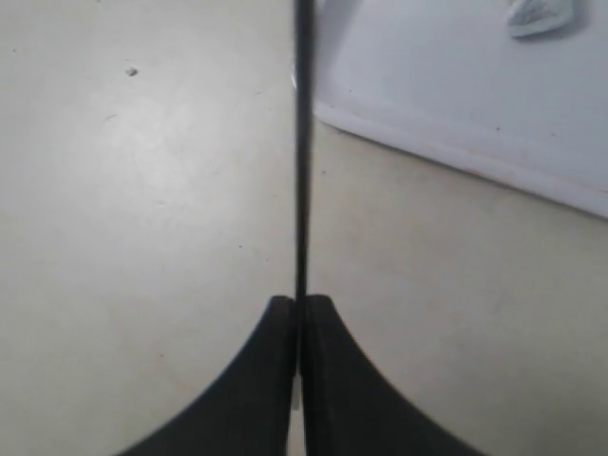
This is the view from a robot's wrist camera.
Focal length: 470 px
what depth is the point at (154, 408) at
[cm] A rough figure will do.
20 cm
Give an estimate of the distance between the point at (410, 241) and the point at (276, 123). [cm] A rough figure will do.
8 cm
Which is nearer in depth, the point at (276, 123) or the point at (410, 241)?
the point at (410, 241)
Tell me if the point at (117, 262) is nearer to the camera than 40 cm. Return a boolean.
true
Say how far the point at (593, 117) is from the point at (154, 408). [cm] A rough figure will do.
21 cm
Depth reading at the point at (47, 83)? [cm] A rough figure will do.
25 cm
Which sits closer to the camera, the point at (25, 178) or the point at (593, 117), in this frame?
the point at (593, 117)
